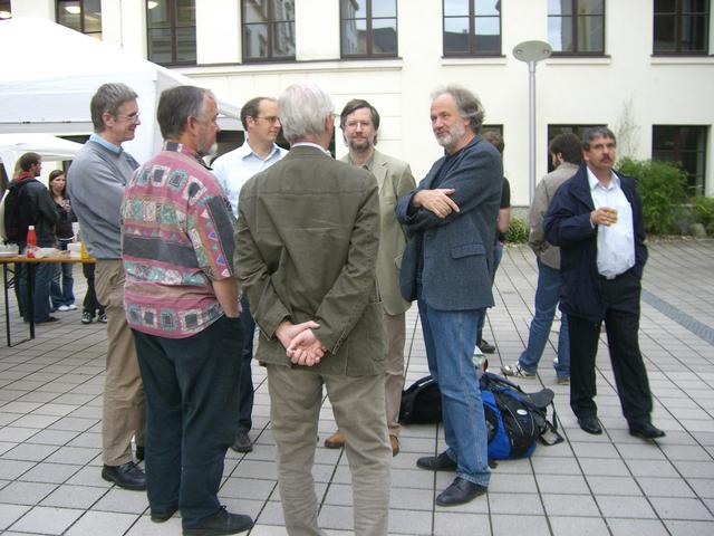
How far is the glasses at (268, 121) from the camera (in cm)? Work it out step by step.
Endpoints: (255, 118), (280, 123)
Actual size ≈ 13.4 cm
Apparent size = √((280 - 255)² + (123 - 118)²) = 25 px
Focal length ≈ 780 px
Distance = focal length · actual size / apparent size = 780 · 13.4 / 25 = 418.1 cm
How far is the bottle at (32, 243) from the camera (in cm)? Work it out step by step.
Endpoints: (32, 225), (30, 257)
Actual size ≈ 27.0 cm
Apparent size = √((32 - 30)² + (257 - 225)²) = 32 px
Distance = focal length · actual size / apparent size = 780 · 27.0 / 32 = 658.1 cm
